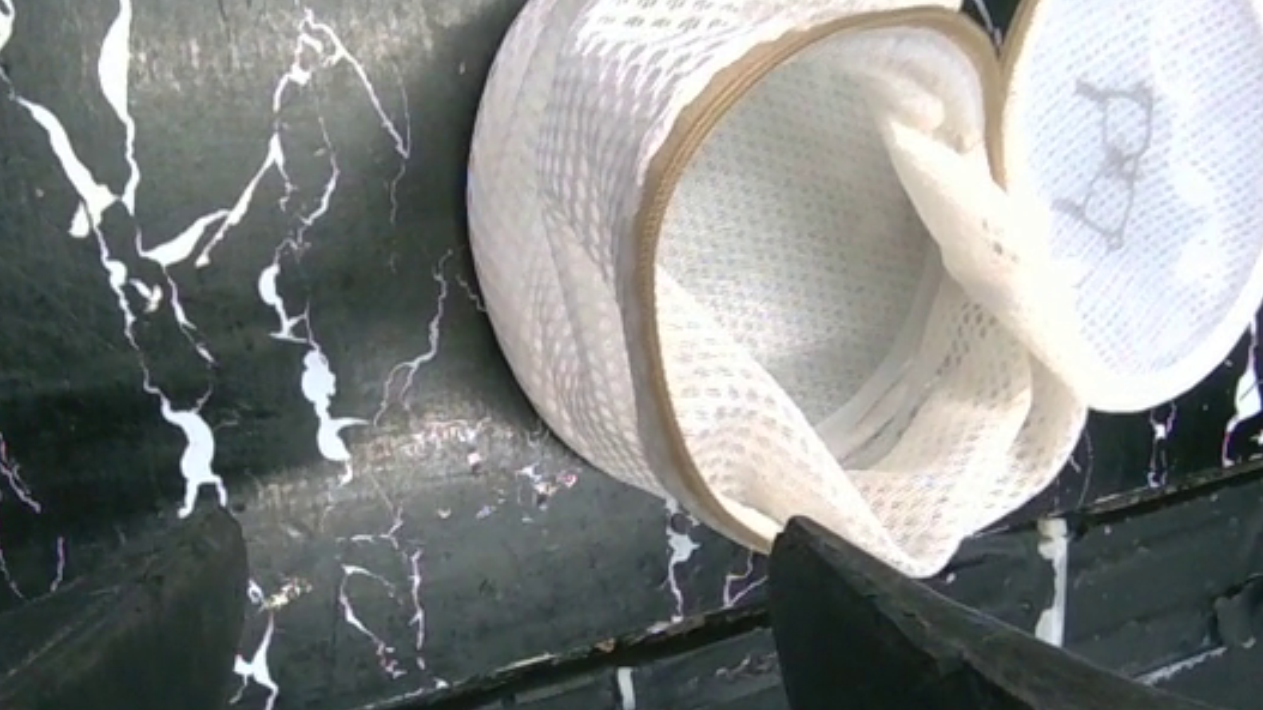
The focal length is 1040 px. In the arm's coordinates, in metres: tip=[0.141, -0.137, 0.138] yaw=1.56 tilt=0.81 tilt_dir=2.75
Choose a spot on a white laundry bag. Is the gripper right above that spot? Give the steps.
White laundry bag: pixel (859, 243)
Spot straight below the gripper: (334, 414)
Offset right in the image ~ 0.157 m
Offset up in the image ~ 0.044 m
Image right, in the arm's axes = (cos(yaw), sin(yaw)) = (cos(1.56), sin(1.56)) = (0.011, 1.000)
Image up, in the arm's axes = (-sin(yaw), cos(yaw)) = (-1.000, 0.011)
Move = offset right * image right + offset up * image up = 0.157 * (0.011, 1.000) + 0.044 * (-1.000, 0.011) = (-0.042, 0.157) m
Goal = tip + move = (0.141, -0.137) + (-0.042, 0.157) = (0.099, 0.020) m
Length of the move = sqrt((-0.042)**2 + 0.157**2) = 0.163 m
Lined up (within 0.02 m)? 0.163 >= 0.02, so no
